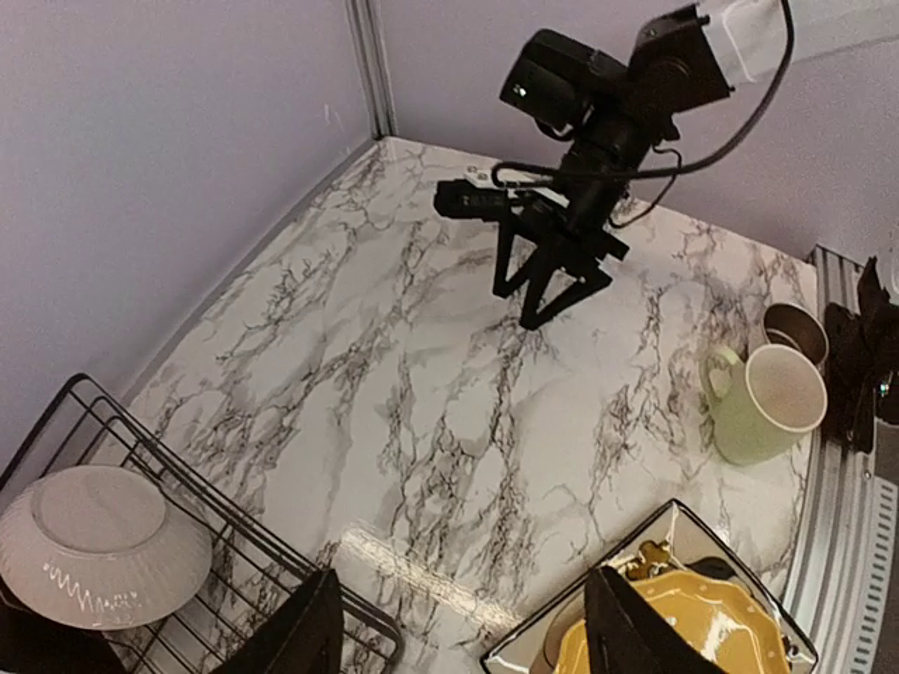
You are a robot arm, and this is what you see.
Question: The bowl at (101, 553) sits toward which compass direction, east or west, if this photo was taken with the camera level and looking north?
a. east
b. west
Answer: b

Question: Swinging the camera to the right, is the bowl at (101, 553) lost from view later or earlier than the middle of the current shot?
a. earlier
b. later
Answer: a

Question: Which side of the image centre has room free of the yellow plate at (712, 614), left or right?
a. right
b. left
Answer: b

